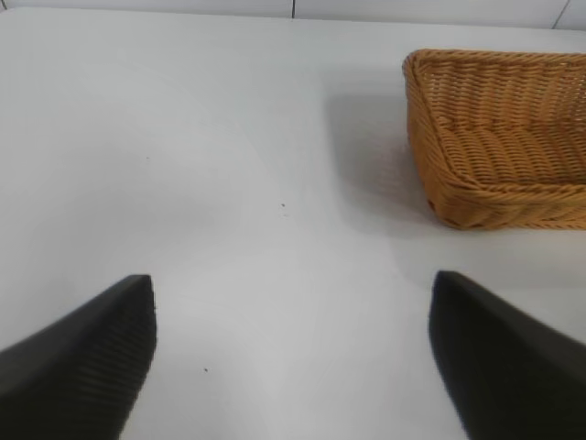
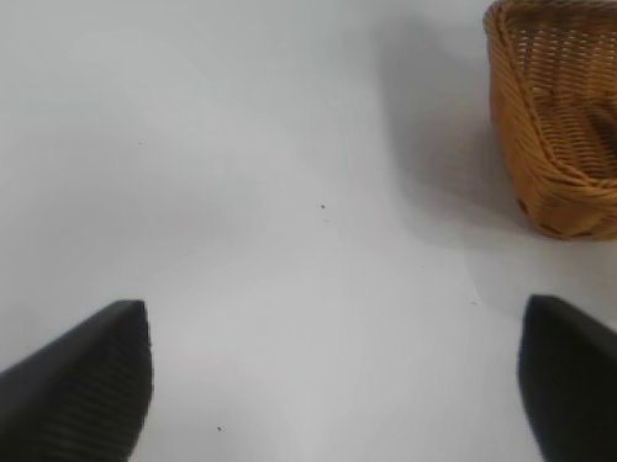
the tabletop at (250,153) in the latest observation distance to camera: 484 millimeters
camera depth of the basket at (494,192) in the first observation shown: 369 millimeters
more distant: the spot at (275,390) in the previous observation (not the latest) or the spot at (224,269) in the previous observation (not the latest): the spot at (224,269) in the previous observation (not the latest)
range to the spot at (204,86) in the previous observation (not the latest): 557 millimeters
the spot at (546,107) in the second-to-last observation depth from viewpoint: 535 millimeters
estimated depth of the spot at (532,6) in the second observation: 474 millimeters
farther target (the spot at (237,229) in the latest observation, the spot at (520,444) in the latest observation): the spot at (237,229) in the latest observation
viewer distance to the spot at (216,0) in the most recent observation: 597 millimeters
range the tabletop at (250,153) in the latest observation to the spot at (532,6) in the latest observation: 242 millimeters
